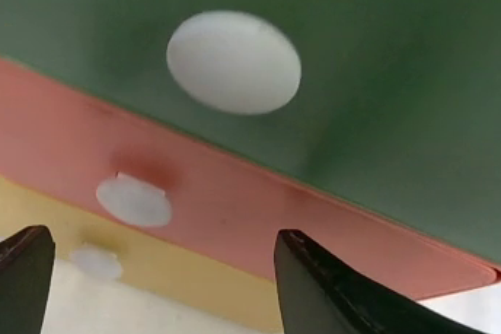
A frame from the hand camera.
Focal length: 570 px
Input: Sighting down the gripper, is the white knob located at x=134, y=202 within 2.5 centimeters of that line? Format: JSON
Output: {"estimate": true}
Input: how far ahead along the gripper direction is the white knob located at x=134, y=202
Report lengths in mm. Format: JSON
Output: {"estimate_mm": 16}
